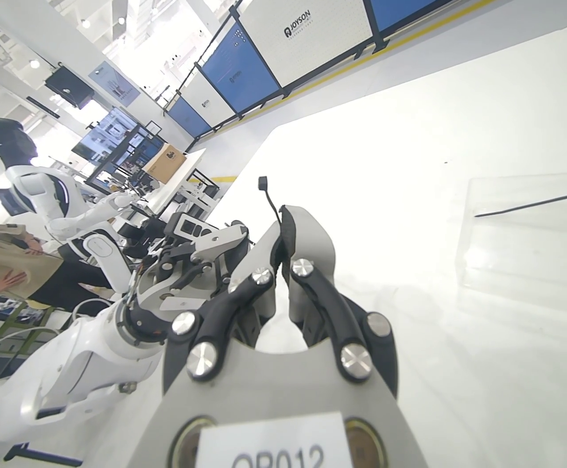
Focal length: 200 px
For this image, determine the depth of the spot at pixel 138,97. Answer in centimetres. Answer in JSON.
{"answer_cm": 360.6}
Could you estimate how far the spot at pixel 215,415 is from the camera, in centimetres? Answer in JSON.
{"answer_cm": 5.0}
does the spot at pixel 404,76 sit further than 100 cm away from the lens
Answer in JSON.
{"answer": true}
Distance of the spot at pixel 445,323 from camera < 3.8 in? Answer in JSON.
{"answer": false}
